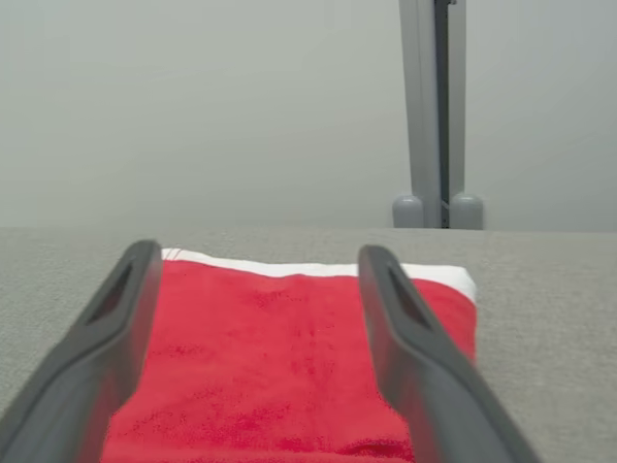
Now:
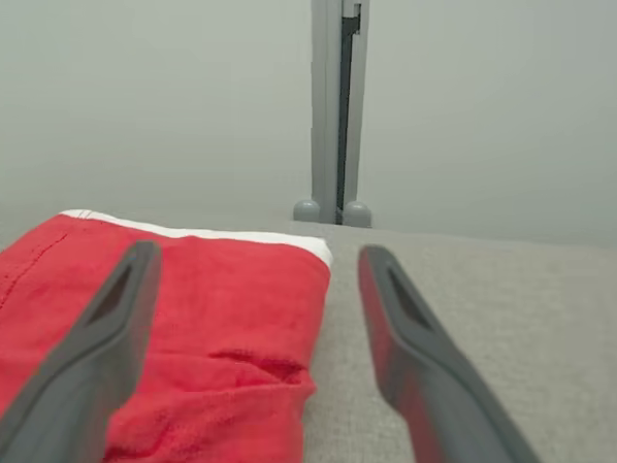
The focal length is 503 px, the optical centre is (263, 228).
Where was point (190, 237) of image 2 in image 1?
[296, 276]
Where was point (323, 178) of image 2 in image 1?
[424, 170]
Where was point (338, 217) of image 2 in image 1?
[444, 211]
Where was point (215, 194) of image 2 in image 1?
[303, 198]
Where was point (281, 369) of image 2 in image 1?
hidden
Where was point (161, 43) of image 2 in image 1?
[234, 45]
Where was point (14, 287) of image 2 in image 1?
hidden
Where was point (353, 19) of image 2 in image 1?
out of view
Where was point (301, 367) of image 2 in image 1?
hidden
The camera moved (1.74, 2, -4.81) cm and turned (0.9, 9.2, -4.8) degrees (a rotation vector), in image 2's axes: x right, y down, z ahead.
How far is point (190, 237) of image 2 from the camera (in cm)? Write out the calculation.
Same point in image 1: (296, 276)
Lens distortion: small
Corrected for the turn = (296, 276) rotated by (-0.9, -9.2, 4.8) degrees = (211, 283)
Shift in y = 283 - 237 = 46 px
Pixels from centre = 283 - 228 = 55 px
Depth = (focal length × move down - pixels from centre × move ahead) / shift = (503 × 2 - 55 × (-4.81)) / 46 = (1006 - (-264.55)) / 46 = 1270.55 / 46 = 27.6 cm
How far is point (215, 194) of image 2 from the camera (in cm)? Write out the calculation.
Same point in image 1: (303, 198)
Lens distortion: small
Corrected for the turn = (303, 198) rotated by (-0.9, -9.2, 4.8) degrees = (224, 206)
Shift in y = 206 - 194 = 12 px
Pixels from centre = 206 - 228 = -22 px
Depth = (focal length × move down - pixels from centre × move ahead) / shift = (503 × 2 - (-22) × (-4.81)) / 12 = (1006 - 105.82) / 12 = 900.18 / 12 = 75.0 cm
